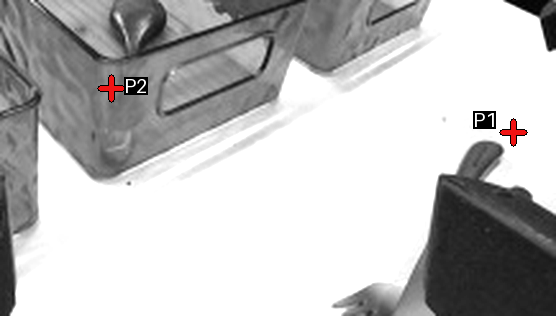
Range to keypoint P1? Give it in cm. 43 centimeters.
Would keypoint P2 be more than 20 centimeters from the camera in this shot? Yep.
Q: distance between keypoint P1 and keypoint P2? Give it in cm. 30 centimeters.
